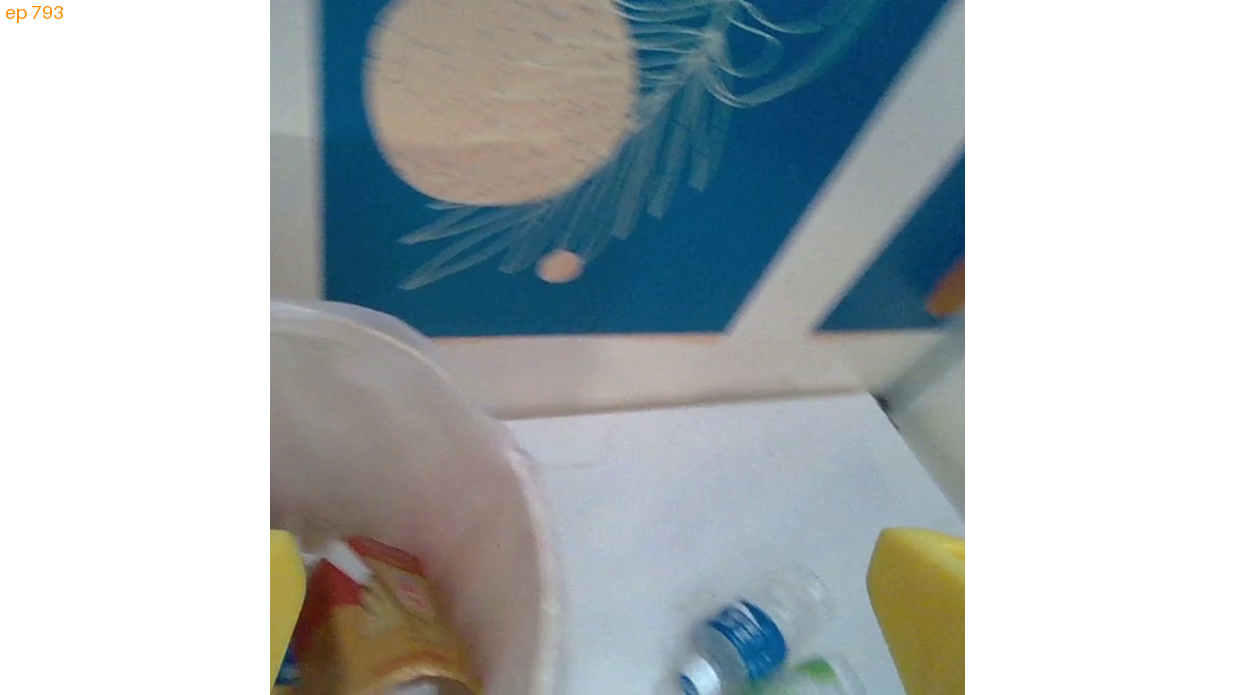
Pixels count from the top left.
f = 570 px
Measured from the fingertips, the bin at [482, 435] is 16.7 cm away.
